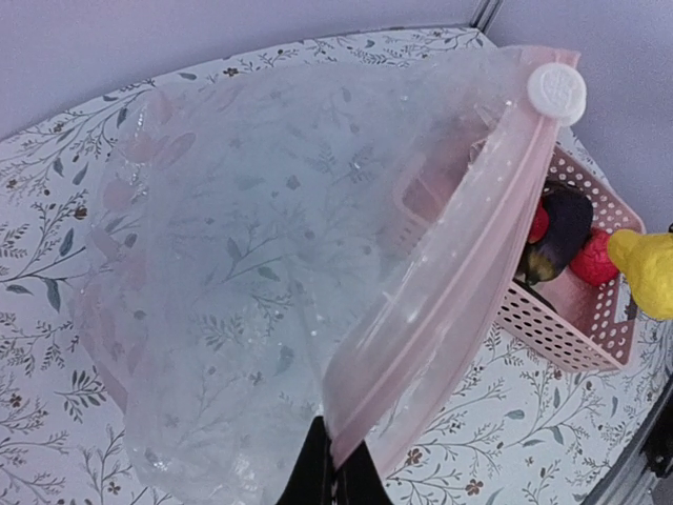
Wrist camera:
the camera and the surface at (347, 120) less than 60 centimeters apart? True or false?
True.

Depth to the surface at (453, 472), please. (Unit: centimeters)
Somewhere near 27.1 centimeters.

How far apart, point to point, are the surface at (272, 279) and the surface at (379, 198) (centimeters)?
About 11.7 centimeters.

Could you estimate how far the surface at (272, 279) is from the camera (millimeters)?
It's 301 millimeters away.

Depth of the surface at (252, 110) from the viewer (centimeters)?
I'd estimate 36.9 centimeters.

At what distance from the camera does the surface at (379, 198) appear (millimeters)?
It's roughly 314 millimeters from the lens.

